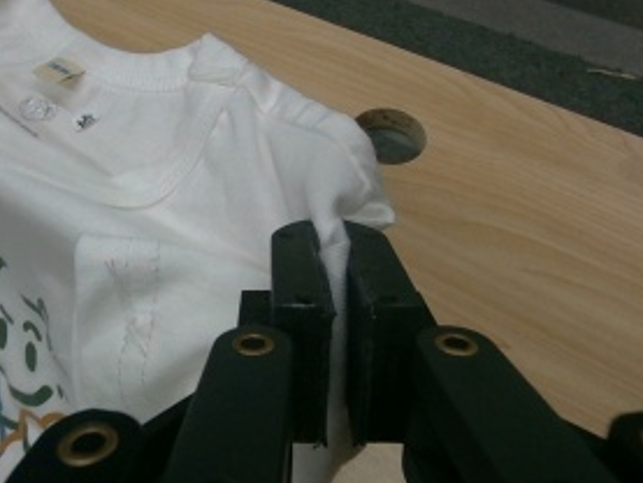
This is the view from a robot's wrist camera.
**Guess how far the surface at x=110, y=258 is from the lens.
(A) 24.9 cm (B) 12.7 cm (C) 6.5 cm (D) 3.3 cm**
B

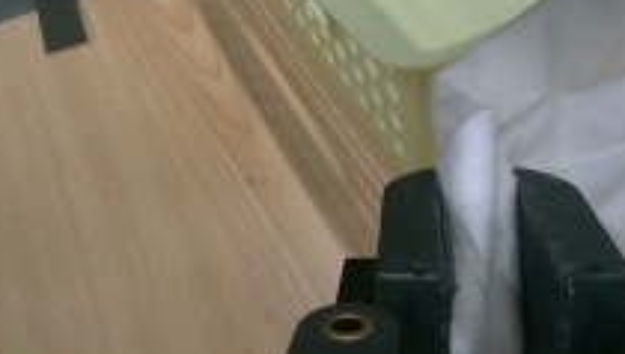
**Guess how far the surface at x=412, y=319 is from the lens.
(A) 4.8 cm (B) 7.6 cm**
B

